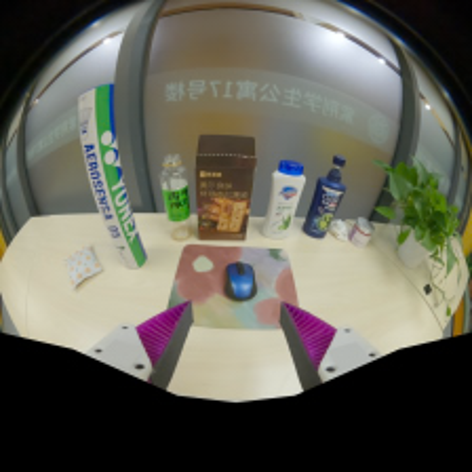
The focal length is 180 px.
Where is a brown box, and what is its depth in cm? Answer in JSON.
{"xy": [224, 165], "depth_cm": 33.6}
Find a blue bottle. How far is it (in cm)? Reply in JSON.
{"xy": [329, 190], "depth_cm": 39.7}
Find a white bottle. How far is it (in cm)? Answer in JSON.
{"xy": [289, 180], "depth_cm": 37.3}
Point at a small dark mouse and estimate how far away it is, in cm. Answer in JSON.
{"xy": [239, 285], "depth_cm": 32.8}
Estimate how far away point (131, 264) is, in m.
0.36
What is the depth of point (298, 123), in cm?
45.6
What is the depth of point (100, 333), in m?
0.24
